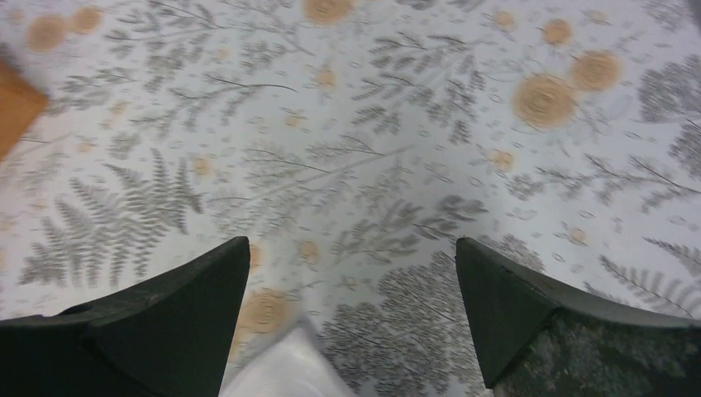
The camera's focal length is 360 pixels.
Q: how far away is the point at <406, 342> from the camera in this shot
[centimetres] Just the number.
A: 22.7
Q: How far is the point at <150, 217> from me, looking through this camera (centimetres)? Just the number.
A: 27.1
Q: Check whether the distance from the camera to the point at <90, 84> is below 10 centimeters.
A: Nope
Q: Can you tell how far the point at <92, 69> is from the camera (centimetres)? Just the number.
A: 30.9
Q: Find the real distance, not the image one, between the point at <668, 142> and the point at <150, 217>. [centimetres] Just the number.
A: 36.5
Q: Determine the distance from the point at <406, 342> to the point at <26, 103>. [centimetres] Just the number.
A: 34.9
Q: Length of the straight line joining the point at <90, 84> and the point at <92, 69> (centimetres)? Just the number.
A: 1.4
